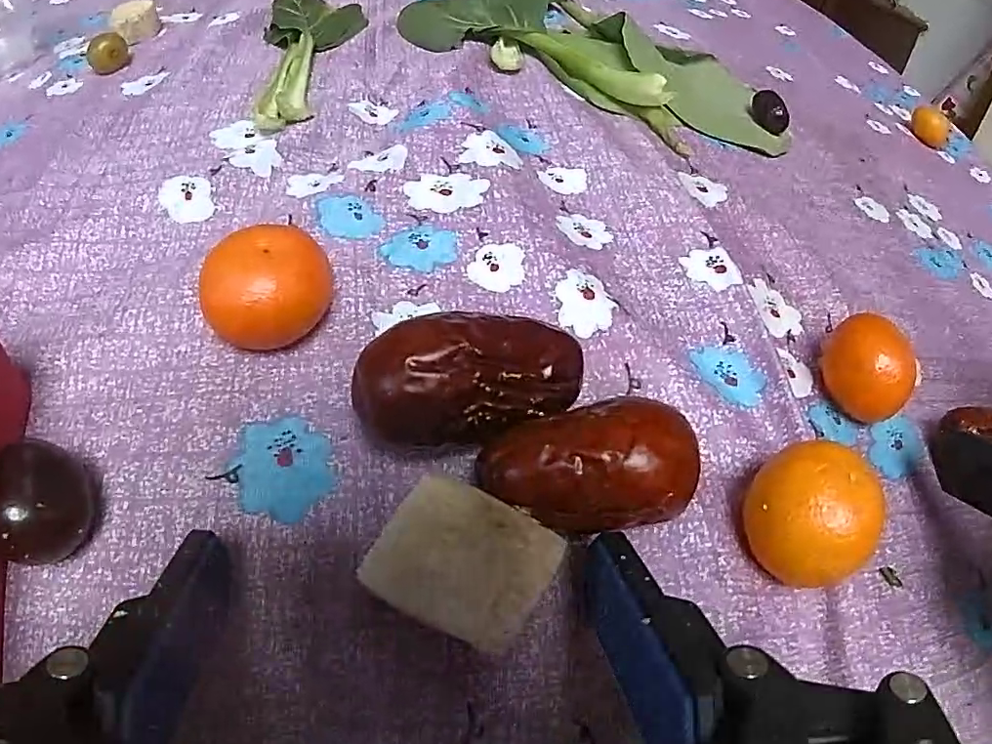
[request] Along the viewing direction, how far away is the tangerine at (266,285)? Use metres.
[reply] ~0.14 metres
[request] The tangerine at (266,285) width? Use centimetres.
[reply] ~3 centimetres
